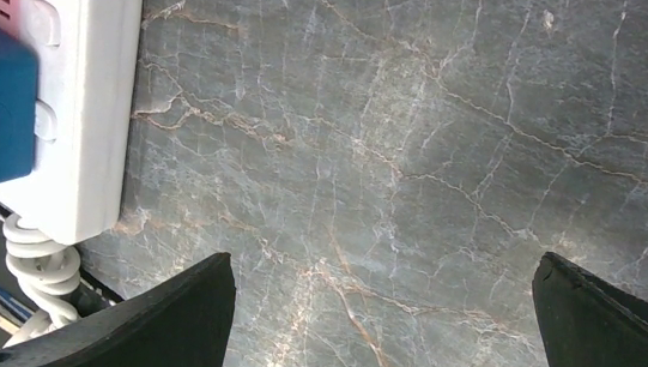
Guess how far the surface at column 582, row 210 is from the lens. [cm] Number only.
15.8

Guess how far the surface at column 92, row 190 is from the lens. [cm] Number only.
25.0

Guess how far the surface at column 151, row 82 is from the lens. [cm] Number only.
23.8

Guess how far the surface at column 195, row 17 is from the lens. [cm] Number only.
21.4

Guess how far the surface at column 585, row 46 is from the lens. [cm] Number only.
14.4

Guess how far the surface at column 550, row 302 is from the lens. [cm] Number only.
12.6

Please compute the straight-line distance between the surface at column 92, row 190 and the surface at column 195, row 17. [cm] Number only.
9.5

camera to the surface at column 13, row 62 distance pls
[cm] Number only.
21.5

